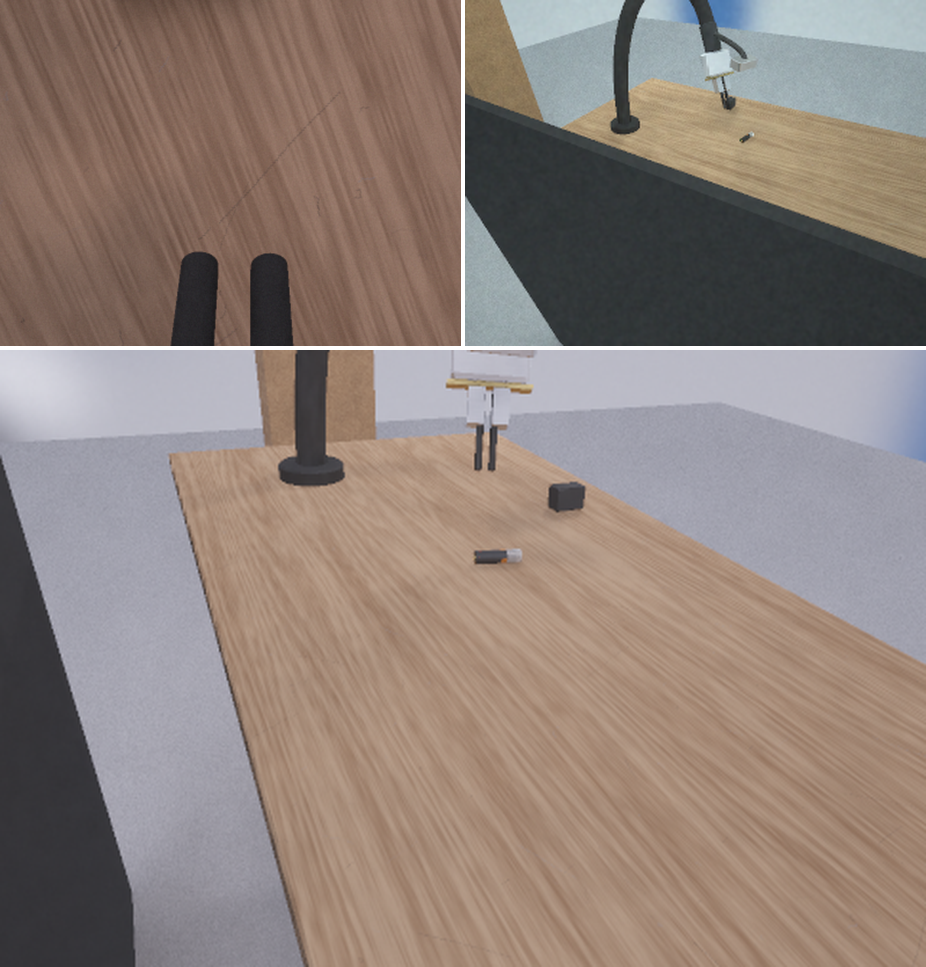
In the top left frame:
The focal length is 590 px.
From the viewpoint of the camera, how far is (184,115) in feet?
0.665

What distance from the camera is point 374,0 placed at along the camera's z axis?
0.642ft

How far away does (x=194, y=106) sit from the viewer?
7.95 inches

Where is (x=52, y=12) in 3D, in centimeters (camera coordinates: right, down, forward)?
(-5.8, -5.3, 19.5)

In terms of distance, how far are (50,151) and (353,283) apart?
11.7cm

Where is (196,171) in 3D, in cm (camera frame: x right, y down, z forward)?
(-1.2, 0.0, 20.7)

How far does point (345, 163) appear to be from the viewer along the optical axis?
0.207 meters

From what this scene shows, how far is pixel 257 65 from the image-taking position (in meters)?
0.200

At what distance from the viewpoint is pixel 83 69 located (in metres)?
0.199

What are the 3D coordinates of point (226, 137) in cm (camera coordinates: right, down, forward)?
(-0.1, -1.2, 20.4)

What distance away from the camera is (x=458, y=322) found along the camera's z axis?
22.0 centimetres

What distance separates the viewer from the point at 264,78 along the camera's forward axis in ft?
0.658

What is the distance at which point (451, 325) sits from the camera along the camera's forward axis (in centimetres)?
22.0
